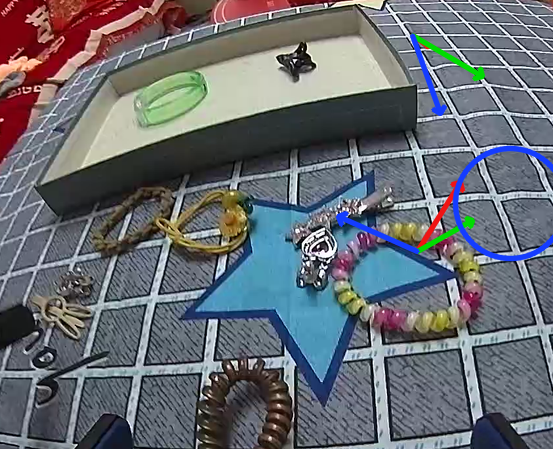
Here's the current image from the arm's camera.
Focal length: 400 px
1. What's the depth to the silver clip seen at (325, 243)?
It's about 20.8 cm away.
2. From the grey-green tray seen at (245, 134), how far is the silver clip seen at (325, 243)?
Roughly 10.1 cm in a straight line.
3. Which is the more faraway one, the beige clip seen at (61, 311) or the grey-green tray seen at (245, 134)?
The grey-green tray, it's more distant.
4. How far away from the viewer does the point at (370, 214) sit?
21.9 cm or so.
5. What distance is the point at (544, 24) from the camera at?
Maybe 38.3 cm.
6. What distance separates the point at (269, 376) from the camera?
It's about 16.1 cm away.
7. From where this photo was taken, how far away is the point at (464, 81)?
Estimated at 29.9 cm.
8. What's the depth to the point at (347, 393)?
15.4 cm.
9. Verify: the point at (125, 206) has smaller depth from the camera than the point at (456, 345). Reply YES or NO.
NO.
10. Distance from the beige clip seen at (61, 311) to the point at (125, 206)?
It's about 8.6 cm.
